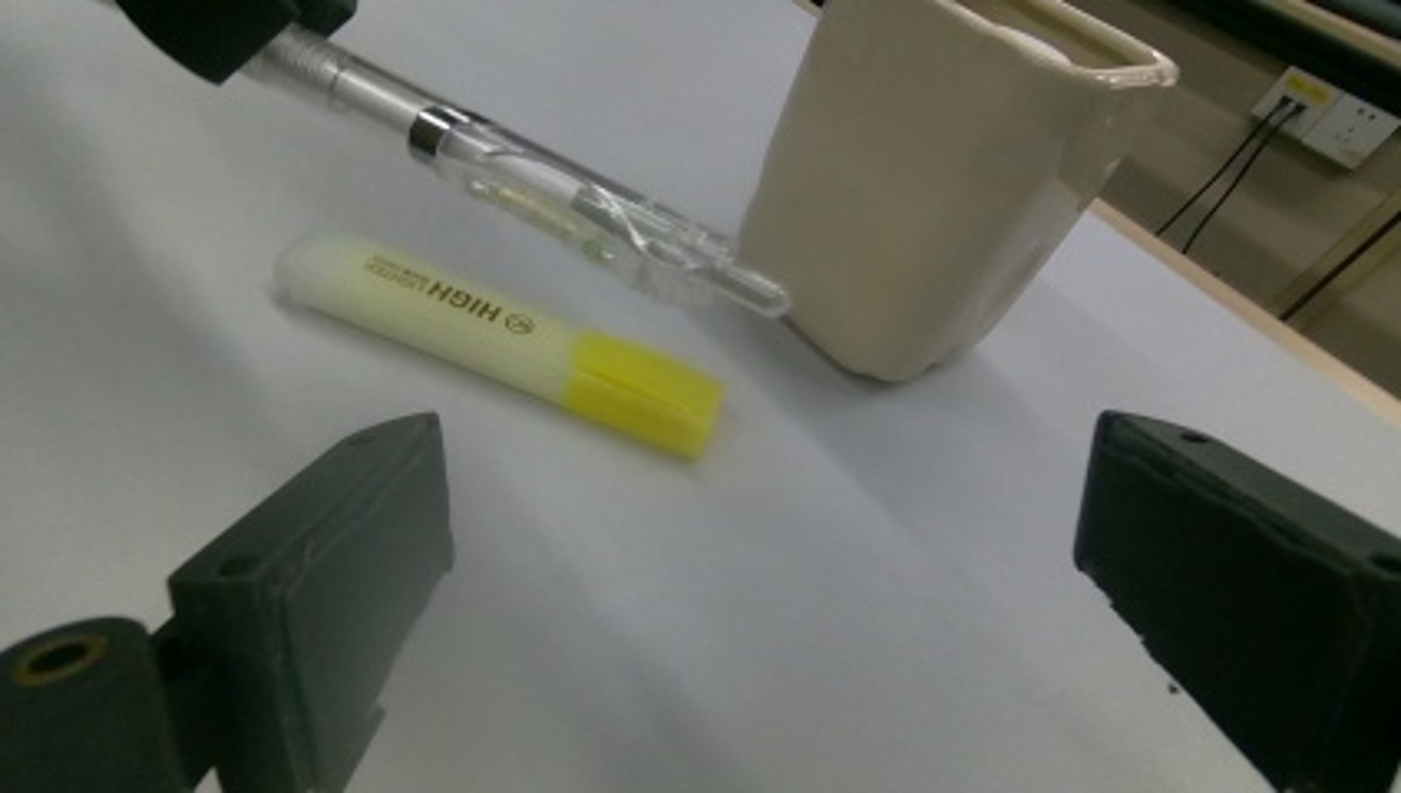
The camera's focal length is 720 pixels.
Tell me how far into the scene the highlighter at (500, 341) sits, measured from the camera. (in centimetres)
Roughly 18.2 centimetres.
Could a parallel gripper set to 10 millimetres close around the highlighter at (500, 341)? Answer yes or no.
no
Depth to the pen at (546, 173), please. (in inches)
About 4.6 inches from the camera.
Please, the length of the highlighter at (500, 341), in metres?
Roughly 0.117 metres.
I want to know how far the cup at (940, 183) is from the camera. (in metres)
0.183 metres from the camera.
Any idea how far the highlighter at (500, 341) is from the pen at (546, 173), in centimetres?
Estimated: 7.4 centimetres.
